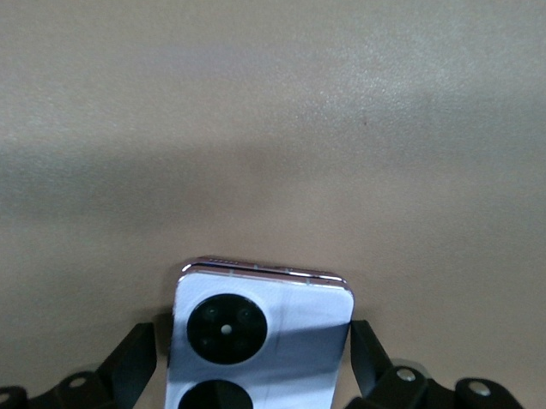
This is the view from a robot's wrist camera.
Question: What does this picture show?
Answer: It shows a light-coloured phone, back side facing the camera, between the black fingers of a gripper over a plain beige surface.

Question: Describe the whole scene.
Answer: A pale phone with large round dark camera lenses on its back sits at the bottom of the view, between two black gripper fingers with metal screws. Behind it is a plain beige-grey surface with soft shadows across it. Nothing else is clearly visible on the surface.

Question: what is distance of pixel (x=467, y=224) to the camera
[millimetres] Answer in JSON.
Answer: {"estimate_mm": 150}

